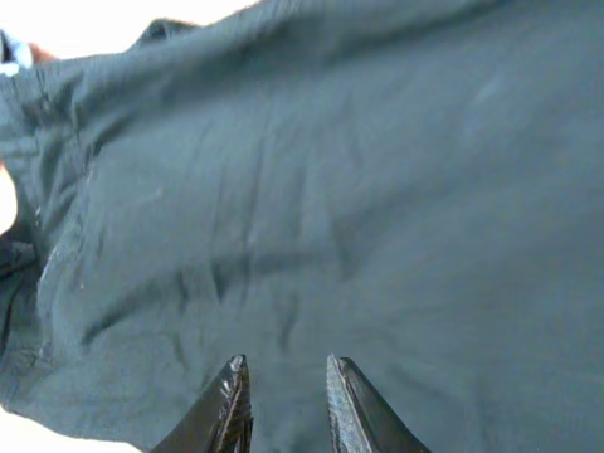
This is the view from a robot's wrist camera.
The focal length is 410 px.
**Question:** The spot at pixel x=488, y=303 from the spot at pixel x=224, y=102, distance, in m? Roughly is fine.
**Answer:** Just about 0.16 m.

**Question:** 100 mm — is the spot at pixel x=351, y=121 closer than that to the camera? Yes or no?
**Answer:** No.

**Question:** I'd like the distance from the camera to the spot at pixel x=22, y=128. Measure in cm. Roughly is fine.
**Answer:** Approximately 28 cm.

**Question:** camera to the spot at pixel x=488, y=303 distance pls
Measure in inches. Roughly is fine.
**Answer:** Maybe 6 in.

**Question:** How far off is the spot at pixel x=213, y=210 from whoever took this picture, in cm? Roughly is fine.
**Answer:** The camera is 20 cm from the spot at pixel x=213, y=210.

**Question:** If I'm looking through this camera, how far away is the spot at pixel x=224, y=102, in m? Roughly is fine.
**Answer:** 0.22 m.

